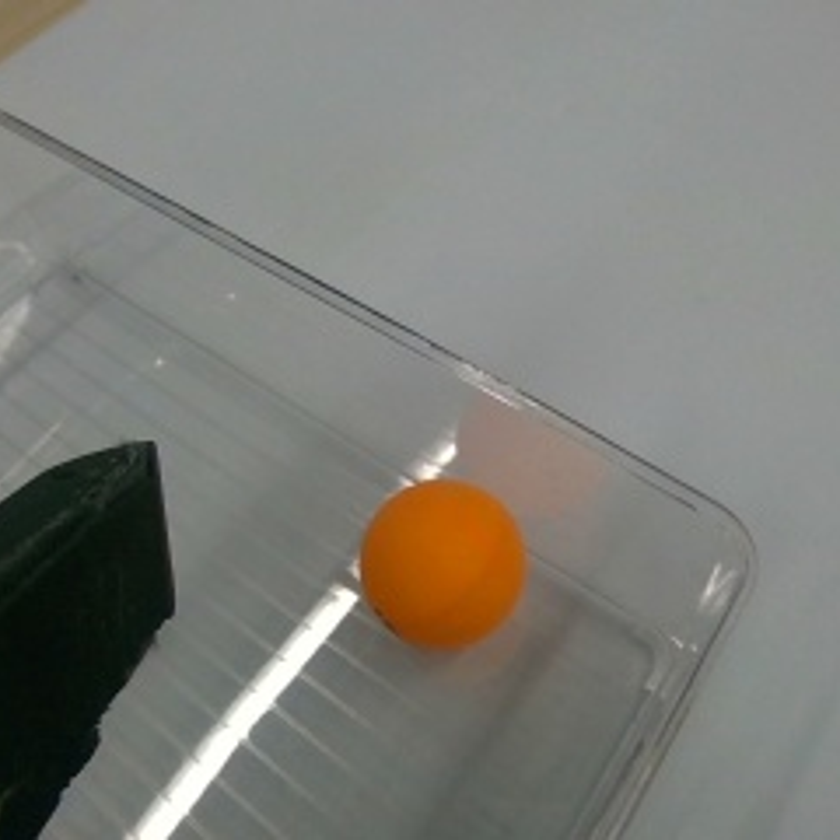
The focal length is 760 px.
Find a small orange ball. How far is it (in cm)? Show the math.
Pixel: (442, 544)
Edge pixels: (442, 481), (442, 645)
Size in pixels = 645 - 481 = 164 px
Actual size: about 3.7 cm
Depth = focal length * actual size / size in pixels = 760 * 3.7 / 164 = 17.1 cm
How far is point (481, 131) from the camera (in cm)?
29.5
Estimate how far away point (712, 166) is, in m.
0.276
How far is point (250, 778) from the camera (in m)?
0.185
